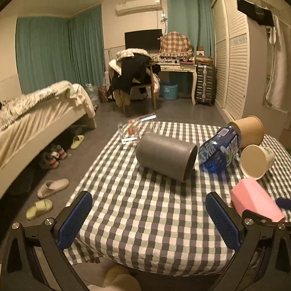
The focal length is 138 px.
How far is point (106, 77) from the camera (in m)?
2.473
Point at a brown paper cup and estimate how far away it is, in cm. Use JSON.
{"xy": [249, 132], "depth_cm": 27.2}
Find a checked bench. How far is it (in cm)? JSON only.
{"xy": [144, 215], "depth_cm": 19.3}
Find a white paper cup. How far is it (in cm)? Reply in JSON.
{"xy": [257, 160], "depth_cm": 20.8}
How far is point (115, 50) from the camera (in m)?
2.225
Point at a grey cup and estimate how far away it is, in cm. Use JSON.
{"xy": [165, 156], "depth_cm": 22.3}
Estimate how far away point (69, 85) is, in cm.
106.1
